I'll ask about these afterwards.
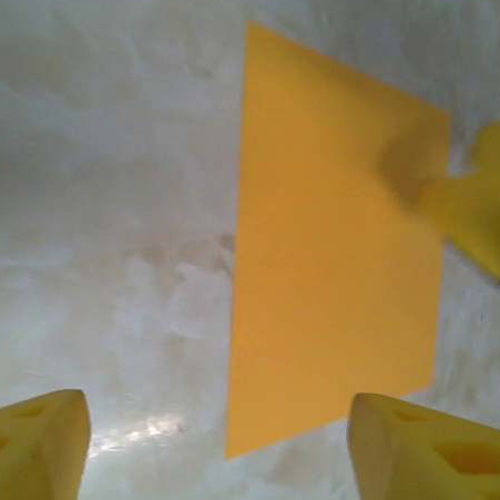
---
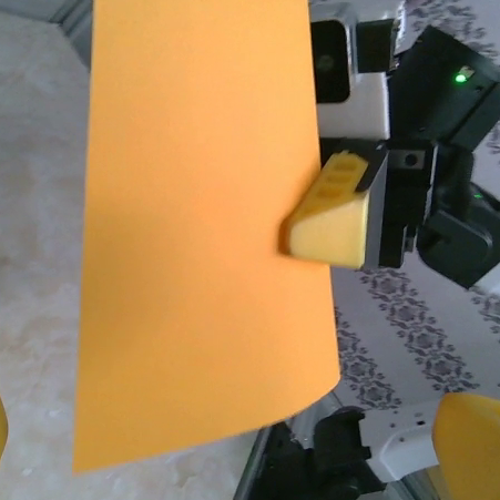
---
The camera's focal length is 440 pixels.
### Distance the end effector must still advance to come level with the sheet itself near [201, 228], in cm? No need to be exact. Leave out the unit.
7

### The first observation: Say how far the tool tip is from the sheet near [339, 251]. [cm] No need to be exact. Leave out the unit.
16

